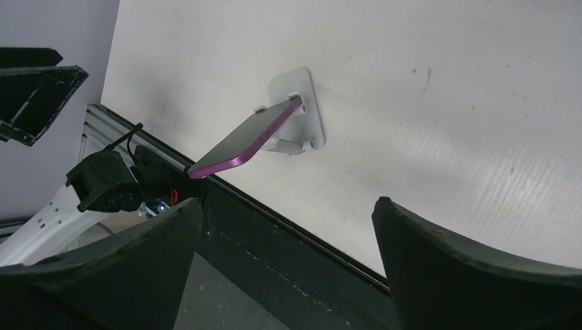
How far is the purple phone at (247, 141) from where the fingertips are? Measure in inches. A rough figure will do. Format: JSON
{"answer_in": 5}
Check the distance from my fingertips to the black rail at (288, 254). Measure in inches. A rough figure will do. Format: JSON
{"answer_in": 12}
